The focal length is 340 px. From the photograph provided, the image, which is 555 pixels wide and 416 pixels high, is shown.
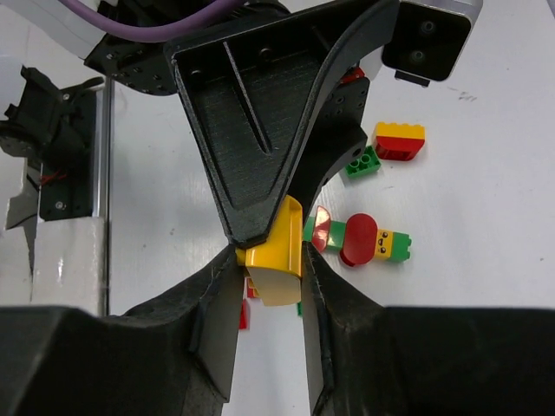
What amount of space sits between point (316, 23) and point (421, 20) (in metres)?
0.068

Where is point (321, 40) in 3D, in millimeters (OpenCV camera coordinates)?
(16, -70, 144)

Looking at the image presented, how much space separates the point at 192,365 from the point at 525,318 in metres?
0.055

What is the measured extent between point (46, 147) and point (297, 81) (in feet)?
1.335

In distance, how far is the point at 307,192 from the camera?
201 millimetres

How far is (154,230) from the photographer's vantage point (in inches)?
18.02

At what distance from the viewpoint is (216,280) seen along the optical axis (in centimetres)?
9.7

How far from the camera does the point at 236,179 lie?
0.407ft

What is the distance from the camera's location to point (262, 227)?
0.117 meters

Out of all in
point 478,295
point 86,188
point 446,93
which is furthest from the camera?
point 446,93

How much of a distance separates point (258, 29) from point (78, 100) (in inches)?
19.23

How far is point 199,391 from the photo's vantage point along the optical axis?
2.82 inches

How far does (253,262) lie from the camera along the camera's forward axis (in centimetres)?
11.8

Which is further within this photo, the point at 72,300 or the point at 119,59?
the point at 72,300

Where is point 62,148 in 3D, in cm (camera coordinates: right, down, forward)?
(-29.0, -7.5, 44.0)

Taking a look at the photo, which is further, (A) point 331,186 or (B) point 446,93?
(B) point 446,93

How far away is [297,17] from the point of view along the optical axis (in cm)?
13.8
